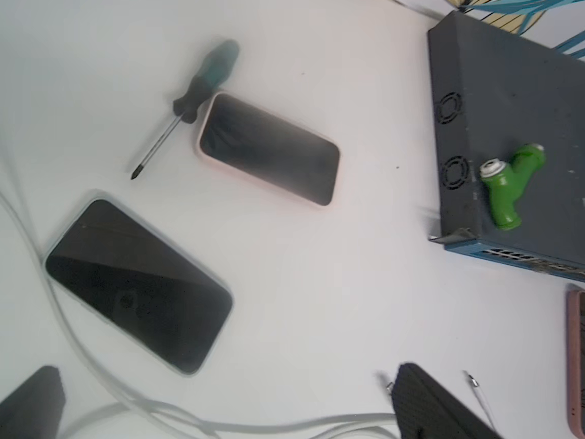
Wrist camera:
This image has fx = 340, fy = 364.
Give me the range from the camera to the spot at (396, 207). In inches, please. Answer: approx. 16.2 in
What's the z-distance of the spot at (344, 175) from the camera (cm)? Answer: approx. 39.0 cm
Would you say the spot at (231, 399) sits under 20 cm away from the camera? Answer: no
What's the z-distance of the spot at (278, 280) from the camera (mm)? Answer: approx. 330 mm
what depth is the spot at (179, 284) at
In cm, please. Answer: approx. 28.2 cm
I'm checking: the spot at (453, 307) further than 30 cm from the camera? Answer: yes
